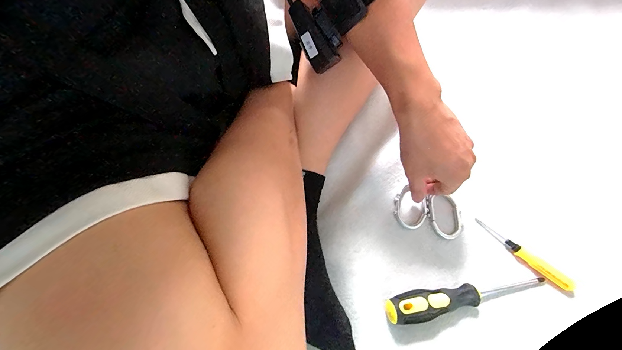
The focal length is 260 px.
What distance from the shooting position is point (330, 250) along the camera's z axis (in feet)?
1.054

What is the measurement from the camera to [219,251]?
17.4cm

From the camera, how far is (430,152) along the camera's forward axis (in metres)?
0.261

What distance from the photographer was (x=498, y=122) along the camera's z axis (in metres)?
0.731

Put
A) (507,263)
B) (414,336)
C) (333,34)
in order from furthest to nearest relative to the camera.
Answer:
(507,263)
(414,336)
(333,34)

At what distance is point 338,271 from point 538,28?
2.100 feet

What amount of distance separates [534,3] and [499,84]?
0.200 m

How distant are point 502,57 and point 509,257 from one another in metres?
0.503

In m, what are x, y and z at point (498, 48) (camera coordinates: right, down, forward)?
(0.419, -0.283, 0.587)

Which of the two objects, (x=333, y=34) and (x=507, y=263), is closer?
(x=333, y=34)

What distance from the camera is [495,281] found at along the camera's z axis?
1.065 feet

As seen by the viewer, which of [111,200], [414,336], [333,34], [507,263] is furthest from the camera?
[507,263]

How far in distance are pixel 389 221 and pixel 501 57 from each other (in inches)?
21.39

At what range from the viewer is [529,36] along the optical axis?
0.555 meters

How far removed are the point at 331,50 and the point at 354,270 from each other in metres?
0.248

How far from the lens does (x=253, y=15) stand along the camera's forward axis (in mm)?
300

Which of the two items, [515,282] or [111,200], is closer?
[111,200]

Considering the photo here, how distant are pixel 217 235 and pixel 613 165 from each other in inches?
33.89

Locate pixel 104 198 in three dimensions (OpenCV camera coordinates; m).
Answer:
(-0.136, 0.016, 0.173)

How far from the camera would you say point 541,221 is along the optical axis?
681 millimetres

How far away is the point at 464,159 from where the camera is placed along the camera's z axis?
0.268 metres

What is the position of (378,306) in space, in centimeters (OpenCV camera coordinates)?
(7.8, 15.1, 30.2)

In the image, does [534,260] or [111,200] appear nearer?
[111,200]
